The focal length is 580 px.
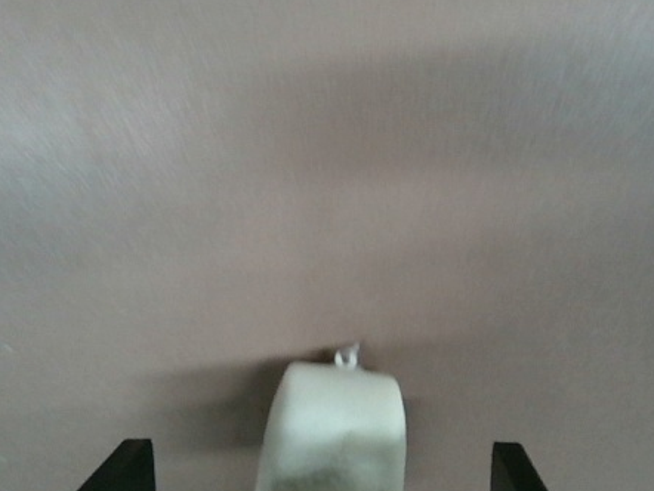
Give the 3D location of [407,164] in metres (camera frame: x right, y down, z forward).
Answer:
(0.023, -0.023, 0.163)

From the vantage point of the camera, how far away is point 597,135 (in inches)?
6.37

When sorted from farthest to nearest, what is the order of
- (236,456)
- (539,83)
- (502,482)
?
1. (236,456)
2. (539,83)
3. (502,482)

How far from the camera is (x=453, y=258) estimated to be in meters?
0.169

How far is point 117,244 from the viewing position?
167mm

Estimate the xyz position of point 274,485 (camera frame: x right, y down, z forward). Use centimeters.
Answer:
(-1.3, 6.1, 14.4)

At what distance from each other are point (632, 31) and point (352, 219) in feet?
0.309

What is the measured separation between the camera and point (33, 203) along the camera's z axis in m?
0.164

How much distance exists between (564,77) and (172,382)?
0.145 m

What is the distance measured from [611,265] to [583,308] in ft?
0.051

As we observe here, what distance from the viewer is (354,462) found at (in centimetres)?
14.5

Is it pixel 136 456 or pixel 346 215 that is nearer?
pixel 136 456

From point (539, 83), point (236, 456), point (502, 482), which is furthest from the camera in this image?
point (236, 456)

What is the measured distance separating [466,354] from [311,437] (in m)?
0.057

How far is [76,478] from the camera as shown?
0.596 feet

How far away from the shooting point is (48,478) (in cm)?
18.2

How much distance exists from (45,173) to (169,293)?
47 mm

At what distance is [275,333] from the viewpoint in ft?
0.567

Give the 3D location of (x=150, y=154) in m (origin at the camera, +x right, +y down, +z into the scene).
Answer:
(-0.049, -0.025, 0.162)

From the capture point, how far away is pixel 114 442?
0.589 ft

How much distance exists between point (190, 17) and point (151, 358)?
0.098 meters

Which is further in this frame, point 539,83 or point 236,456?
point 236,456
